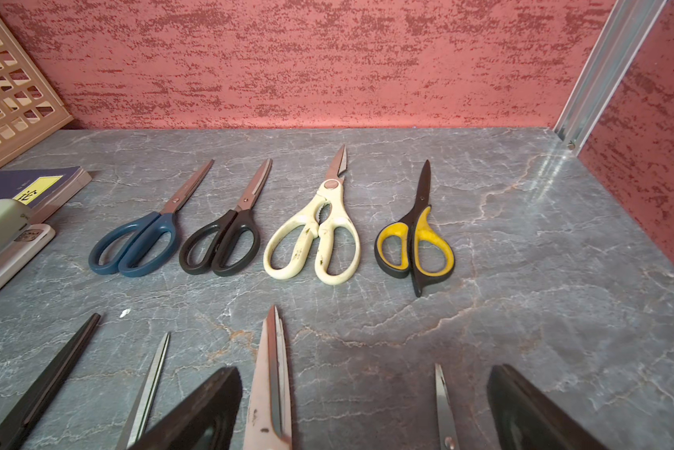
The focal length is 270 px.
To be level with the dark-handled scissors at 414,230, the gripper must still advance 6.4 in.
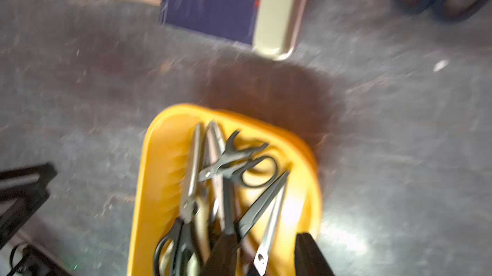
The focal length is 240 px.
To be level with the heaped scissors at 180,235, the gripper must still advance 4.4 in.
